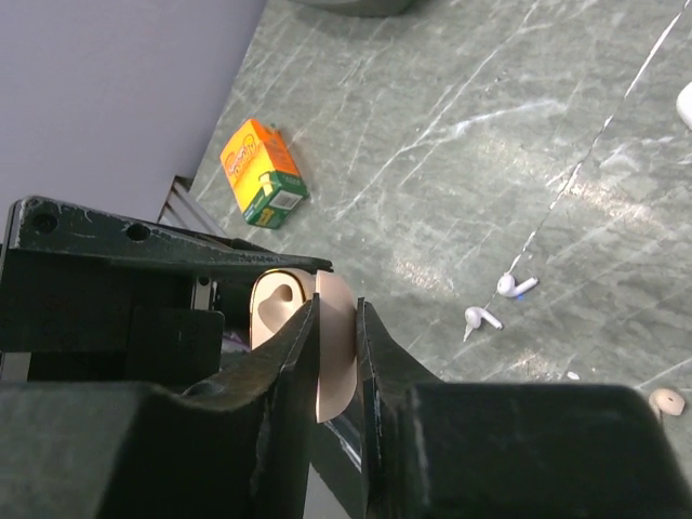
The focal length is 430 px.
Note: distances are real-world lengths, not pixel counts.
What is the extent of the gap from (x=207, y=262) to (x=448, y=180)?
28.0 cm

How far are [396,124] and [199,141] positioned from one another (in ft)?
1.278

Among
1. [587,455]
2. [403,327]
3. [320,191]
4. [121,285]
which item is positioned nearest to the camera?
[587,455]

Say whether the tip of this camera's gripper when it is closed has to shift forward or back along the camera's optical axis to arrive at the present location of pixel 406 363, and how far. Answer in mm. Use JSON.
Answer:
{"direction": "back", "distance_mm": 61}

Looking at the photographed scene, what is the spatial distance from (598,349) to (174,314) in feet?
0.952

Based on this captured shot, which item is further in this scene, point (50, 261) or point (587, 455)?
point (50, 261)

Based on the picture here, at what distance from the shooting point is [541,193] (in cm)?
34.8

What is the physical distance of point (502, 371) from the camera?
1.155 ft

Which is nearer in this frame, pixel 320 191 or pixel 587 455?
pixel 587 455

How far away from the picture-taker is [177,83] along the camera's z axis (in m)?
0.625

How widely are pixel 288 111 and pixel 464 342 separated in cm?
37.0

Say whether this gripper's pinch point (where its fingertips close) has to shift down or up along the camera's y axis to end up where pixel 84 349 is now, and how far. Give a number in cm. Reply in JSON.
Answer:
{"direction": "down", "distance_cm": 2.1}

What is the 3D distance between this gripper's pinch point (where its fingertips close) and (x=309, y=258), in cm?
3.9

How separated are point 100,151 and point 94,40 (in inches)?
5.82

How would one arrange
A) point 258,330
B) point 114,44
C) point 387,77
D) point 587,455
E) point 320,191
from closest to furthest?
point 587,455 → point 258,330 → point 387,77 → point 320,191 → point 114,44

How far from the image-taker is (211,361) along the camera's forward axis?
0.224 m

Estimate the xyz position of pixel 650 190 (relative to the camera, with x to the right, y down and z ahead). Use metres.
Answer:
(0.212, -0.047, 0.301)

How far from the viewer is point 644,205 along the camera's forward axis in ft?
0.991

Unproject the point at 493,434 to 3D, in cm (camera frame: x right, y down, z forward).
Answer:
(1.0, 1.3, 3.1)

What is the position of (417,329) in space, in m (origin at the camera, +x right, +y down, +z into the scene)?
(0.061, 0.069, 0.406)

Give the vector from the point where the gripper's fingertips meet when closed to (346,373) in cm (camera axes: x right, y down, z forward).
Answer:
(0.3, 2.3, 0.2)

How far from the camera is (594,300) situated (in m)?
0.316

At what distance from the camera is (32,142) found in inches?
21.60

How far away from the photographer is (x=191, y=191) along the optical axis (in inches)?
26.96

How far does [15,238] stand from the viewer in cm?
16.0

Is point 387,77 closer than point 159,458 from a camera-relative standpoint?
No

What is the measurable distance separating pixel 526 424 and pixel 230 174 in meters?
0.550
